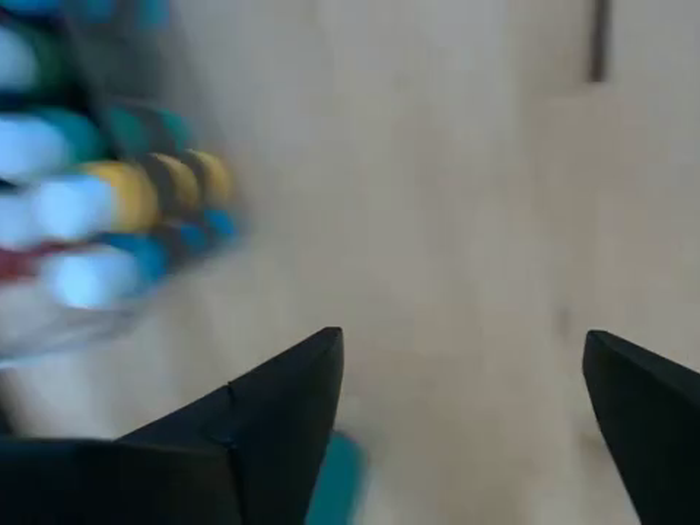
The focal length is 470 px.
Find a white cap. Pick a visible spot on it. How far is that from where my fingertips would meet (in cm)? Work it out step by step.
Where the fingertips would meet: pixel (462, 349), depth ≈ 11.0 cm
White cap: pixel (88, 276), depth ≈ 21.6 cm
Ahead = object depth - fingertip depth = 21.6 - 11.0 = 10.6 cm
Right of the fingertips ≈ -16.2 cm
Down from the fingertips ≈ -1.5 cm
Straight-line distance = sqrt(ahead^2 + right^2 + down^2) = sqrt(10.6^2 + (-16.2)^2 + (-1.5)^2) = 19.4 cm
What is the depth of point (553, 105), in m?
0.242
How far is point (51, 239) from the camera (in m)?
0.224
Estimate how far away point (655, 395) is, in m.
0.078
